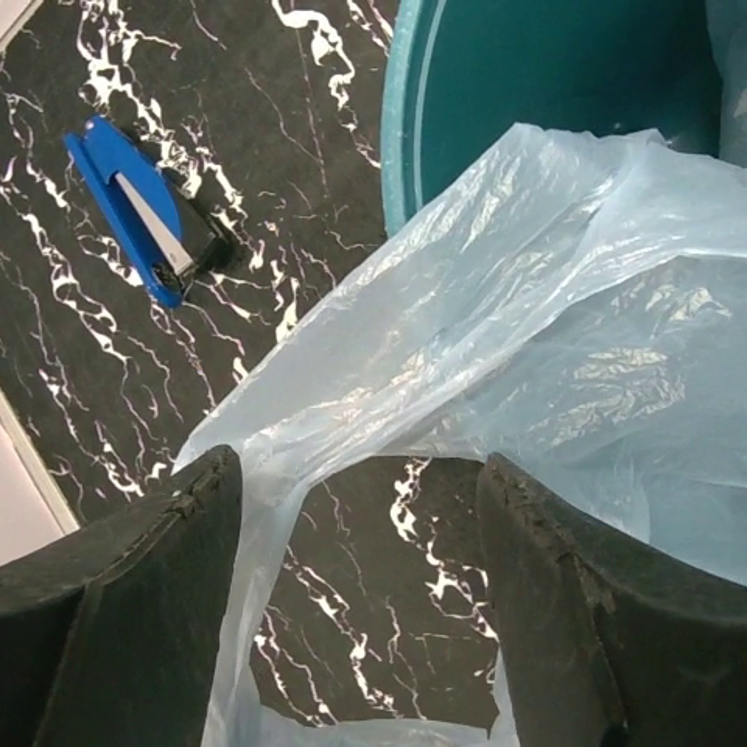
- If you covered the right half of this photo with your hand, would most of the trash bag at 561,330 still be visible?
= no
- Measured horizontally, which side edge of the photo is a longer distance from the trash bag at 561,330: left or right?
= left
